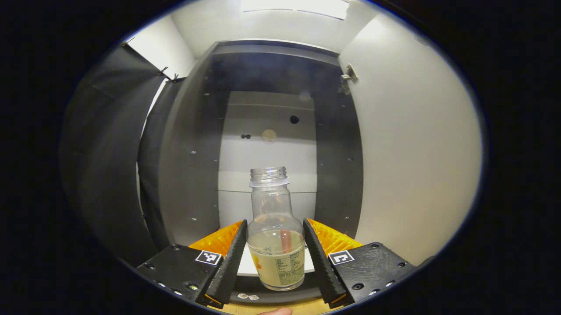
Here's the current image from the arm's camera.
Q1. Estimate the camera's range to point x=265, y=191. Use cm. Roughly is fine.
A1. ~11 centimetres.

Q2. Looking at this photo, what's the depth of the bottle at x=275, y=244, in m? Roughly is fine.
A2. ~0.09 metres.

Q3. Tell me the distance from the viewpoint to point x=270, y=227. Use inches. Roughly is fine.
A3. ~4 inches.

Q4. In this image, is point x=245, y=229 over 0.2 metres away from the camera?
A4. No.

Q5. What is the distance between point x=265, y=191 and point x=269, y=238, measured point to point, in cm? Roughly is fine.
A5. ~5 centimetres.

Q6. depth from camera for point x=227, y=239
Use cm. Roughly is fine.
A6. ~10 centimetres.

